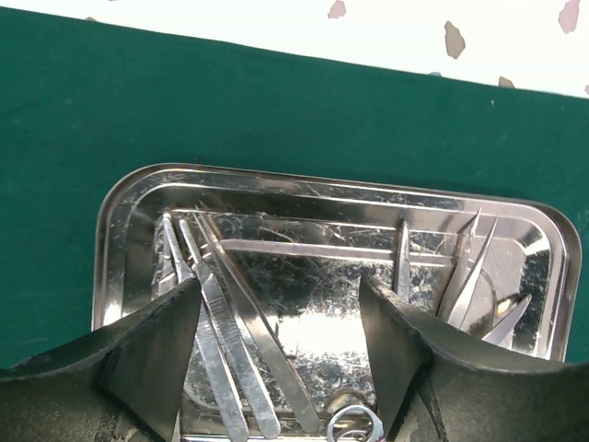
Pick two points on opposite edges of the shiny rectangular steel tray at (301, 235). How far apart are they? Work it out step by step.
Real span ≈ 12.6 cm
Edge pixels: (321, 415), (345, 181)
Span in the image = √((345 − 321)² + (415 − 181)²) = 235 px
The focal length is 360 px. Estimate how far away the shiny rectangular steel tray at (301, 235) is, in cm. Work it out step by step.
Distance from the camera = focal length × real span ÷ span in the image = 360 × 12.6 ÷ 235 = 19.3 cm
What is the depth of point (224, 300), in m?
0.182
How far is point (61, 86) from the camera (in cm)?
16.6
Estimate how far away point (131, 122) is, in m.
0.170
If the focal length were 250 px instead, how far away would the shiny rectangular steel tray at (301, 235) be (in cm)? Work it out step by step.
Distance from the camera = focal length × real span ÷ span in the image = 250 × 12.6 ÷ 235 = 13.4 cm
